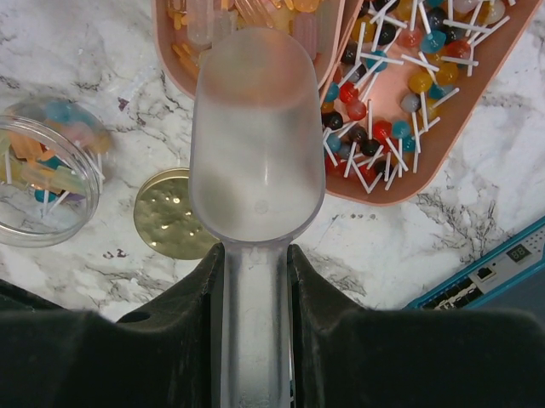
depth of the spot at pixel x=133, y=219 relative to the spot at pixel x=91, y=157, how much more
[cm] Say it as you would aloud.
five centimetres
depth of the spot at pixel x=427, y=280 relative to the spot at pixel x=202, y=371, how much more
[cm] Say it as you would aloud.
twenty-eight centimetres
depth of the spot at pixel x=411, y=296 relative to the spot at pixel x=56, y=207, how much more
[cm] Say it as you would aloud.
ten centimetres
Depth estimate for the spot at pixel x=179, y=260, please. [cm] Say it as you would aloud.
thirty-one centimetres
